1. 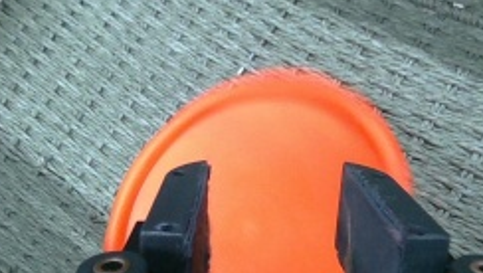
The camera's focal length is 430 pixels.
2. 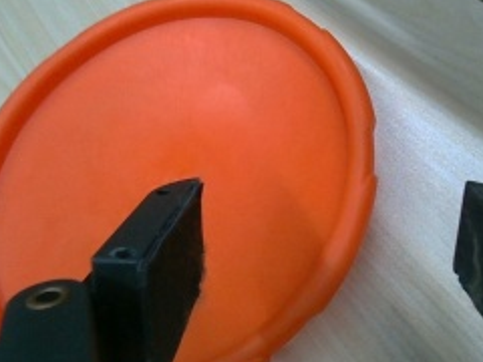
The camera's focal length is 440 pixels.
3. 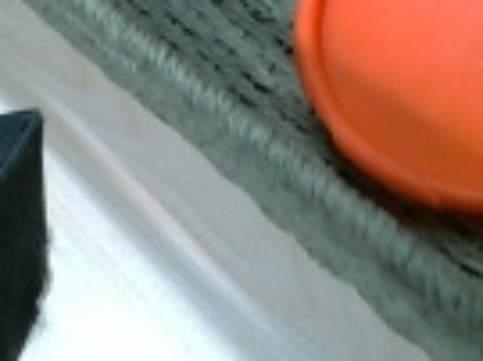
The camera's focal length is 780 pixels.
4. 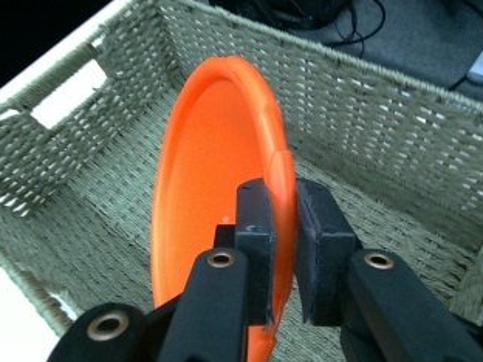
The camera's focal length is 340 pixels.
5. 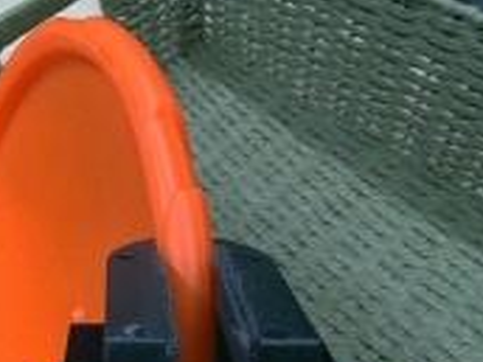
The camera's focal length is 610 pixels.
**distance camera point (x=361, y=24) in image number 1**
25 cm

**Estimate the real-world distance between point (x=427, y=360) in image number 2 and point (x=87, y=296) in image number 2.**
9 cm

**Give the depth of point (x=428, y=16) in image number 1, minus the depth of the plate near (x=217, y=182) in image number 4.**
4 cm

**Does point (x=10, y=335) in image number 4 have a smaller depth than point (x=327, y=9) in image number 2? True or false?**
false

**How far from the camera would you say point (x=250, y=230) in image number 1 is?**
20 cm

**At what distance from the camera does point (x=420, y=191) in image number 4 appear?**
31 cm

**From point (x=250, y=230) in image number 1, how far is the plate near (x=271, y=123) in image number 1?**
5 cm

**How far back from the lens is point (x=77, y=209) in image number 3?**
32 cm

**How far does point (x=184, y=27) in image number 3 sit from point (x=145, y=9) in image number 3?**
2 cm

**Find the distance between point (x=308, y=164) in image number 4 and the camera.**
34 cm

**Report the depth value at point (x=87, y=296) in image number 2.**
7 cm

